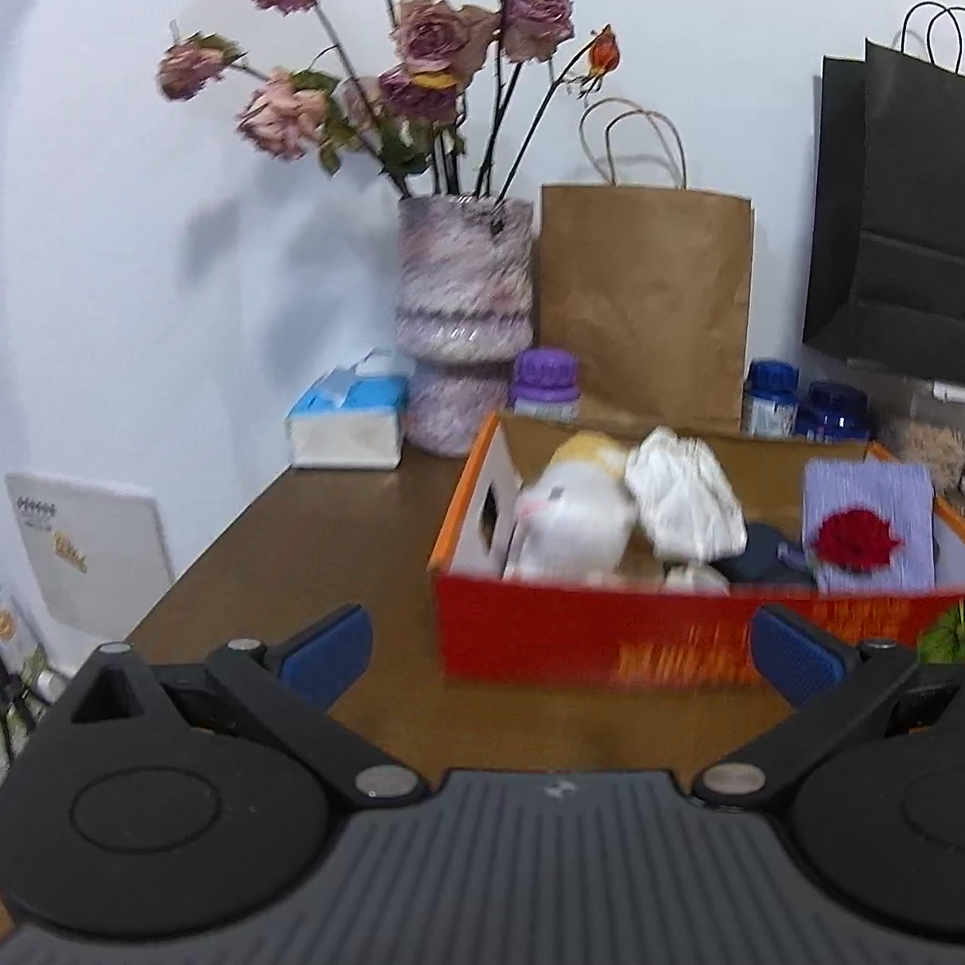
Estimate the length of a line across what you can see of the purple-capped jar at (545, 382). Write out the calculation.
Real size ≈ 6.1 cm
Edge pixels: (512, 377), (580, 389)
Size in the image = √((580 − 512)² + (389 − 377)²) = 69 px
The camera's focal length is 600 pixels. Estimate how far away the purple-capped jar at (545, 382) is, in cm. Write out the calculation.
Distance from the camera = focal length × real size ÷ size in the image = 600 × 6.1 ÷ 69 = 53.0 cm
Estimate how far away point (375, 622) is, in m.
0.322
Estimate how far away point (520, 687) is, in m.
0.283
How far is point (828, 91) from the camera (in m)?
0.477
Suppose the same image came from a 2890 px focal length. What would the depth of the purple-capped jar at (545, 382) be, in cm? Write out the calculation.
Distance from the camera = focal length × real size ÷ size in the image = 2890 × 6.1 ÷ 69 = 255.5 cm
